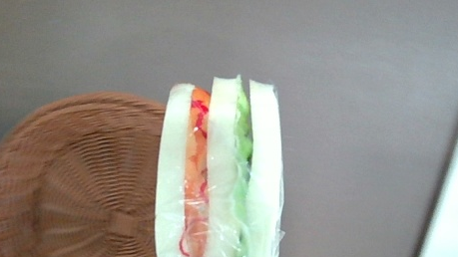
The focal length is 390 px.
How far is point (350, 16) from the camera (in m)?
0.409
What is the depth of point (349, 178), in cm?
44.3
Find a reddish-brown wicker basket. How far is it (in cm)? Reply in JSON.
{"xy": [66, 210], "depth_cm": 45.4}
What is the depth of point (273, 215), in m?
0.132
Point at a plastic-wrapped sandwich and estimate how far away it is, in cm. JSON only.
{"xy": [220, 184], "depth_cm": 13.2}
